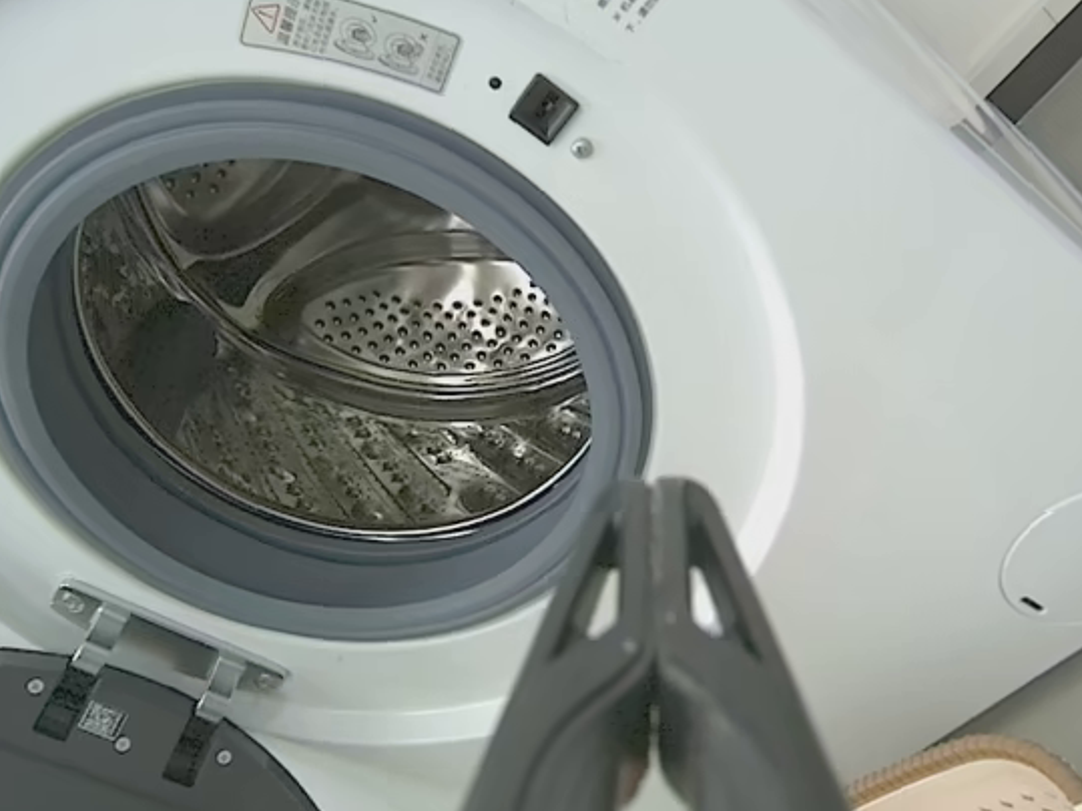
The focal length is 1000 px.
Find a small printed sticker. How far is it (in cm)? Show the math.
Location: (336, 29)
Edges: (248, 10), (453, 61)
Apparent size = √((453 − 248)² + (61 − 10)²) = 211 px
Real size ≈ 8.1 cm
Depth = focal length × real size / apparent size = 1000 × 8.1 / 211 = 38.4 cm
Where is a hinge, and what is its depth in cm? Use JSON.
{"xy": [139, 647], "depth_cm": 60.7}
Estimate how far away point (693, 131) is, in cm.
40.4
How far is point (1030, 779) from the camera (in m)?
0.50
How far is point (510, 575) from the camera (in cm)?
59.6
